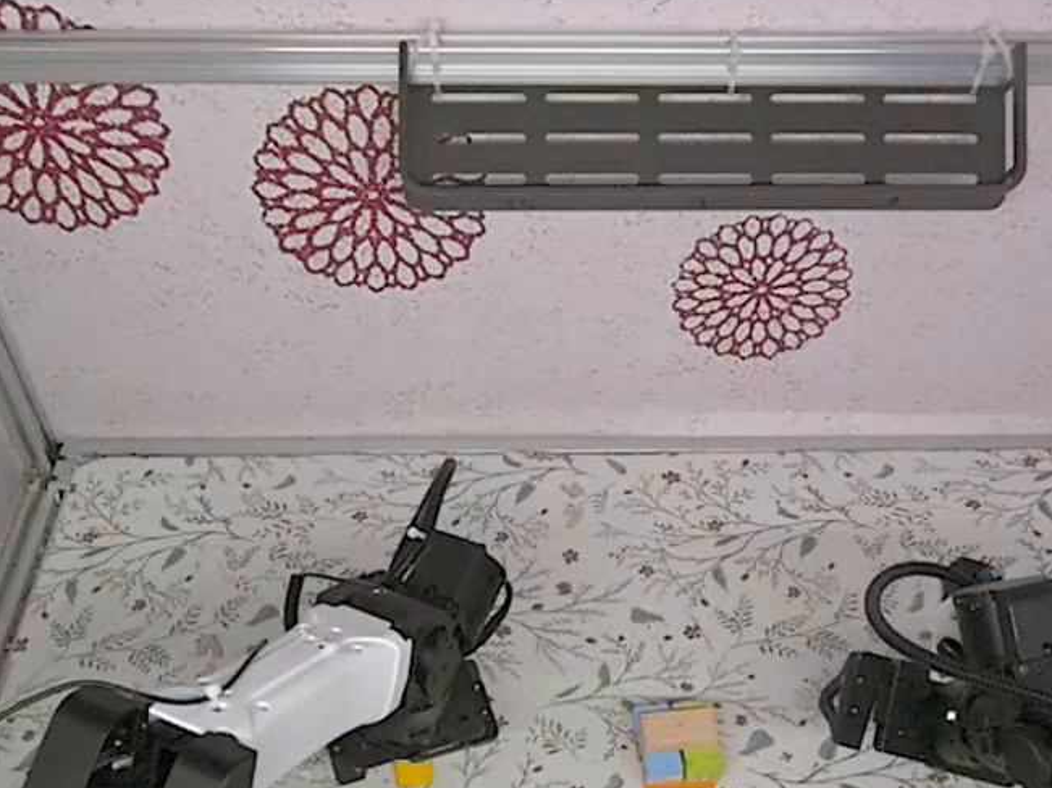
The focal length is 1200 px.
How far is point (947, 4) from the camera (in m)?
0.934
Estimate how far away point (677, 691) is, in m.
1.052
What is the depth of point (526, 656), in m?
1.077
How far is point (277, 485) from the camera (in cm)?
121.5
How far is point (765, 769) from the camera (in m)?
1.003
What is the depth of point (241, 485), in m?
1.212
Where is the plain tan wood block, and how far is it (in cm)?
(689, 729), 96.9 cm
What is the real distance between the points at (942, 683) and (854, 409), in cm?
51.4
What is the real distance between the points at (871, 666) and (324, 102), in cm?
63.5
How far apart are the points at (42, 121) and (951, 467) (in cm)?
90.3
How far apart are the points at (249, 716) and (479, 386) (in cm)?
72.3
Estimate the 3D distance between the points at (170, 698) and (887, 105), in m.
0.742
